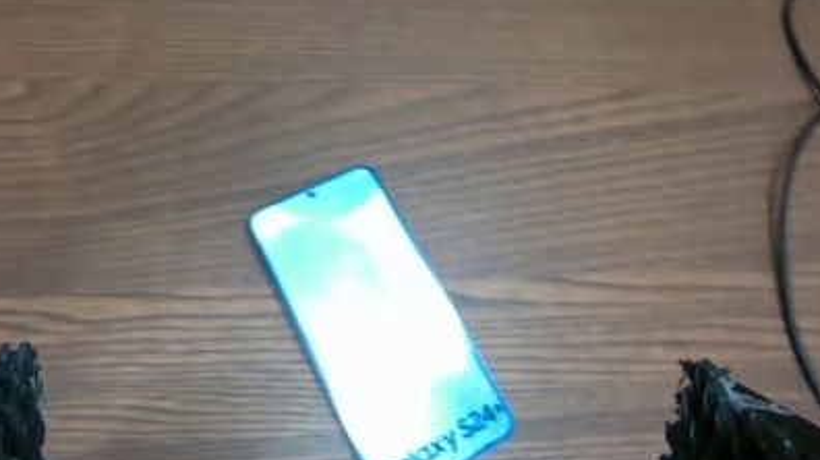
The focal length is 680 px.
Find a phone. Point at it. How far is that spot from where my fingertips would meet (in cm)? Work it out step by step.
Where the fingertips would meet: pixel (359, 403), depth ≈ 9.5 cm
Phone: pixel (408, 382), depth ≈ 32.6 cm
Ahead = object depth - fingertip depth = 32.6 - 9.5 = 23.1 cm
Right of the fingertips ≈ 2.2 cm
Down from the fingertips ≈ 7.2 cm
Distance = sqrt(ahead^2 + right^2 + down^2) = sqrt(23.1^2 + 2.2^2 + 7.2^2) = 24.3 cm
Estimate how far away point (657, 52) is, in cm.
44.5
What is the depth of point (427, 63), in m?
0.42
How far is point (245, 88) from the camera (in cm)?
39.1
